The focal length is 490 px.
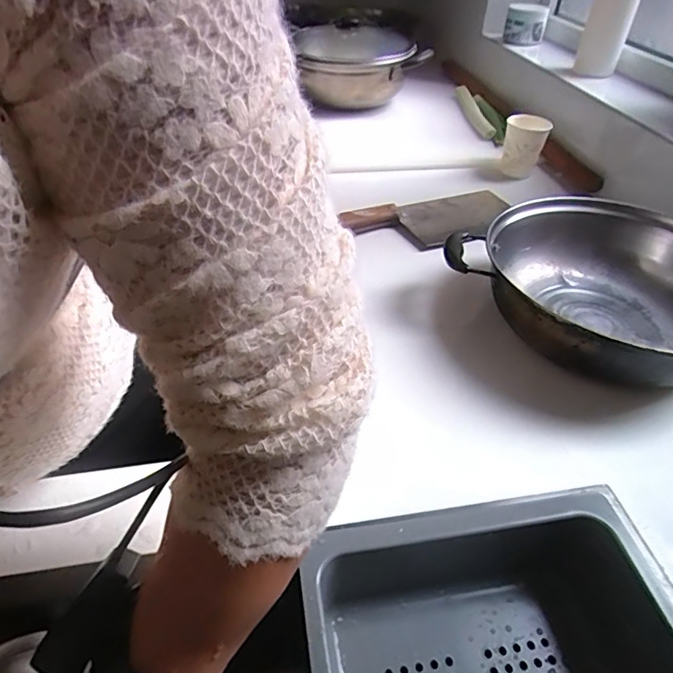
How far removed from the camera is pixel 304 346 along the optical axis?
194 millimetres

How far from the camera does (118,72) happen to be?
0.13 metres

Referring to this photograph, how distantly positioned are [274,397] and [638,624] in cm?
34.1

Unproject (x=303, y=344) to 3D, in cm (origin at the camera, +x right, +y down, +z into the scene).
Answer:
(-1.3, 0.3, 19.4)

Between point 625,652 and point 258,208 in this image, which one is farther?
point 625,652

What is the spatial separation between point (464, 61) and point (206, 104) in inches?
48.86

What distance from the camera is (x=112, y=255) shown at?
0.545ft

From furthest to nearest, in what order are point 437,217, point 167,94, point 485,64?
point 485,64
point 437,217
point 167,94

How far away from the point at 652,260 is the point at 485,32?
79.4 cm

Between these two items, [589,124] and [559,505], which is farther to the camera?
[589,124]

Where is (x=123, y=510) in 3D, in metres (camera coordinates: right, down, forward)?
(-0.161, 0.131, 0.372)

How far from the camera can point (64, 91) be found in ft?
0.43

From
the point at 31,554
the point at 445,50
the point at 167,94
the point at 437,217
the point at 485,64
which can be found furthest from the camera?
the point at 445,50

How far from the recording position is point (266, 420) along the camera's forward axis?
0.645 feet

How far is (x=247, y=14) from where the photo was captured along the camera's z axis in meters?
0.15

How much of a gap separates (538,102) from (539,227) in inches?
19.66

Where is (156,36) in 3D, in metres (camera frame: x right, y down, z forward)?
(-0.047, -0.079, 0.130)

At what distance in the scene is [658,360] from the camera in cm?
42.3

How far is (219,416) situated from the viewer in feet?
0.64

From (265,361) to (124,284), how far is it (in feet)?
0.19

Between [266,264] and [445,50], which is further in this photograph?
[445,50]

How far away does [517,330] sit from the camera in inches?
20.46
